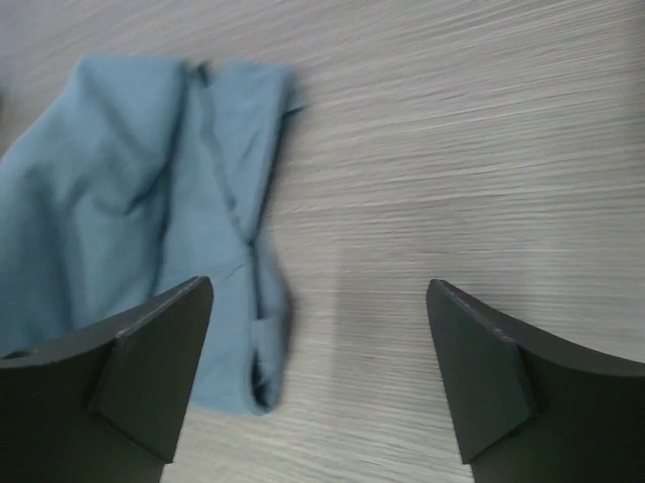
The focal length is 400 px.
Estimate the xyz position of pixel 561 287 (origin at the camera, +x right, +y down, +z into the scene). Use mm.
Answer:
(112, 22, 184)

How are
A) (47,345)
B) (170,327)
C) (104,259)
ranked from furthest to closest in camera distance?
(104,259)
(170,327)
(47,345)

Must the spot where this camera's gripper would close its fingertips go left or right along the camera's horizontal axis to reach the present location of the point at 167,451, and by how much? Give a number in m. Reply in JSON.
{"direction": "left", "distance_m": 0.041}

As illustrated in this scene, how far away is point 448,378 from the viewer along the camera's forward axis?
4.88 inches

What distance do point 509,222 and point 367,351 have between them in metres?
0.102

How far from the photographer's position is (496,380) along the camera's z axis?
9.0cm

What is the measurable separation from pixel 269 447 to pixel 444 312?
0.161 meters

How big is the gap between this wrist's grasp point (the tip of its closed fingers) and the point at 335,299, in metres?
0.089

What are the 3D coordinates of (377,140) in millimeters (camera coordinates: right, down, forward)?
(34, -63, 248)

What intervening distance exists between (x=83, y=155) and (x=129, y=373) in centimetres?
24.9

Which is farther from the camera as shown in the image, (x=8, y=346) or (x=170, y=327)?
(x=8, y=346)

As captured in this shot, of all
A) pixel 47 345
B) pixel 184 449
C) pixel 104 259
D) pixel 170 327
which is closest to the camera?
pixel 47 345

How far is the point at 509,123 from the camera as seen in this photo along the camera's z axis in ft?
0.697

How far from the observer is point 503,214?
0.667 feet

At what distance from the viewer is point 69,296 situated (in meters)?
0.279

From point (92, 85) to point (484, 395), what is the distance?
0.335 meters

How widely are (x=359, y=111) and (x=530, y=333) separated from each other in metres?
0.199

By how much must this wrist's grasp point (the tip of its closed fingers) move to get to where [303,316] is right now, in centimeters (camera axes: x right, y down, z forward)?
(-1.0, 2.9, 9.4)

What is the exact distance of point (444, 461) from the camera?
19.0 cm

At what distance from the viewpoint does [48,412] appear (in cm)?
6.3

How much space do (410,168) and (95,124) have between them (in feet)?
0.756

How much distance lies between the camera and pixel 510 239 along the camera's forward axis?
199 millimetres

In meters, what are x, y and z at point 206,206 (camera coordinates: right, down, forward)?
(-0.090, -0.026, 0.299)

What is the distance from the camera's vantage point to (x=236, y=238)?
0.277 m

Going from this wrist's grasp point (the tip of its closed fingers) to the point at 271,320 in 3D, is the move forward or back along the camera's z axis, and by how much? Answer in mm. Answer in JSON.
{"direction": "forward", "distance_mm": 80}

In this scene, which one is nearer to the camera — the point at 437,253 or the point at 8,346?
the point at 437,253

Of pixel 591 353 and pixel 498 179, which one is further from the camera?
pixel 498 179
